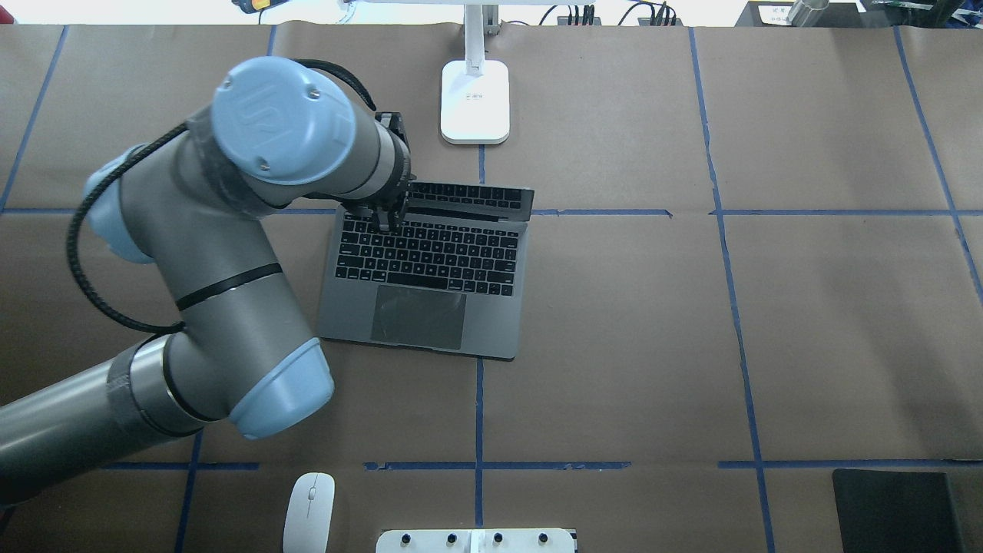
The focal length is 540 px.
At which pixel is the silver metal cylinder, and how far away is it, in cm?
(803, 13), 107.6 cm
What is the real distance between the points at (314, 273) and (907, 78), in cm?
112.8
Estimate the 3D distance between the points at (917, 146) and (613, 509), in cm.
82.8
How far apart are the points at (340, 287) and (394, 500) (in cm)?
32.0
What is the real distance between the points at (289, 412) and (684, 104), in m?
0.878
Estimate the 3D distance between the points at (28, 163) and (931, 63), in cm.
164.9
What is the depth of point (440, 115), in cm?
94.3
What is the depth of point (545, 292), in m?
0.850
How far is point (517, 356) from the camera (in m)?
0.812
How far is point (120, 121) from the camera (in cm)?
95.2
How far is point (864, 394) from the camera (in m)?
0.796
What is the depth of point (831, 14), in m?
1.099
